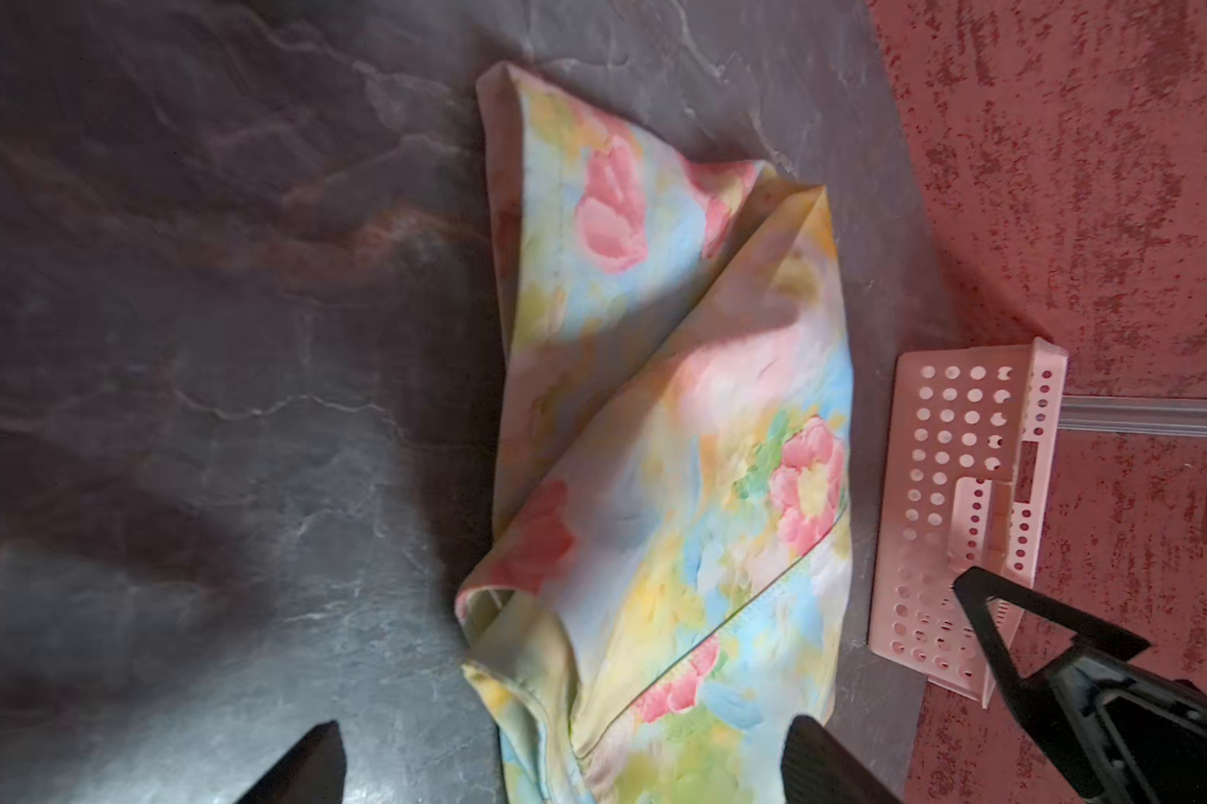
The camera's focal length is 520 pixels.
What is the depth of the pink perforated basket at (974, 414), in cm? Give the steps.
Actual size ≈ 24.2 cm
Edge pixels: (935, 682), (984, 347)
Apparent size = √((984 - 935)² + (682 - 347)²) = 339 px
Depth = focal length · actual size / apparent size = 520 · 24.2 / 339 = 37.1 cm
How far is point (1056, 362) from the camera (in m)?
0.564
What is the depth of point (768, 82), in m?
0.229
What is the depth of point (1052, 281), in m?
0.488
